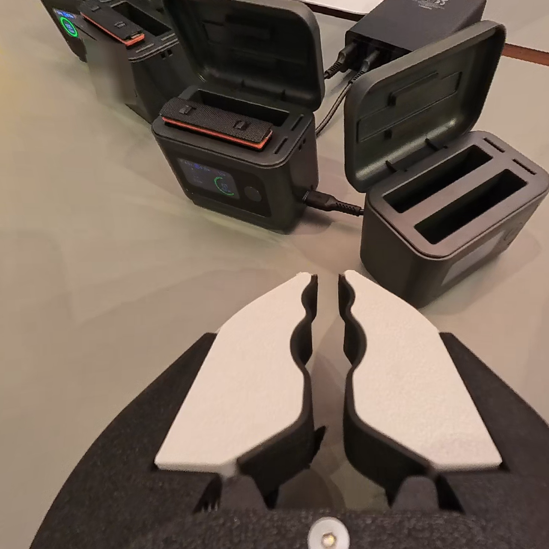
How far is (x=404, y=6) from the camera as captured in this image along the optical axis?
270mm

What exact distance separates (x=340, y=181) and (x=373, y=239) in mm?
77

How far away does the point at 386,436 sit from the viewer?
0.063m

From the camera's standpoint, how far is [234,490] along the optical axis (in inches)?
2.28

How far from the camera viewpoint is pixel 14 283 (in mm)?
215

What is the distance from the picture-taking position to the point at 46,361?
0.609ft

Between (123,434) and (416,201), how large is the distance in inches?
5.90

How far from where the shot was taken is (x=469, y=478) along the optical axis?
0.054m

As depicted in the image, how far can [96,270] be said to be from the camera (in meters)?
0.211

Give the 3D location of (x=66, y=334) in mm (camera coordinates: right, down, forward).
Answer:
(-101, 32, 192)

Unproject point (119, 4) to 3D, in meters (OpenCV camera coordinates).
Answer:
(-0.098, -0.178, 0.265)

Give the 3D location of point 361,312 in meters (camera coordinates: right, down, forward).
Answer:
(0.027, 0.012, 0.099)

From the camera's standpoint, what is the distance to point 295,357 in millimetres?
87

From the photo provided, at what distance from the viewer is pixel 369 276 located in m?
0.180
